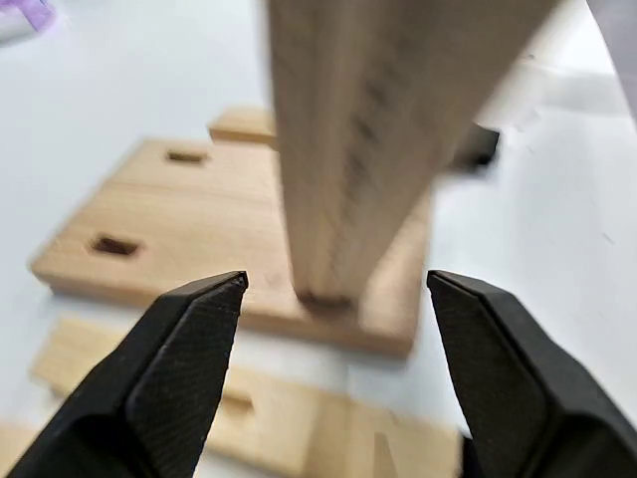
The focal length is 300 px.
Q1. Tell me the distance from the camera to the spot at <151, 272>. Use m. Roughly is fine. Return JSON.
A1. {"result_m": 0.17}

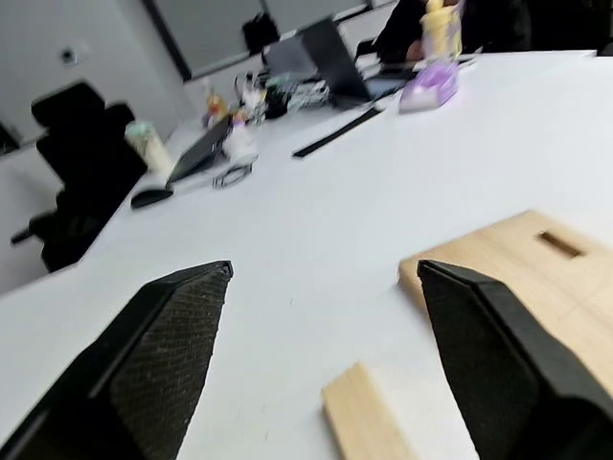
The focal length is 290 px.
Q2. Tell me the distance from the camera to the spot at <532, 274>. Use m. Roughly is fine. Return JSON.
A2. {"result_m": 0.21}

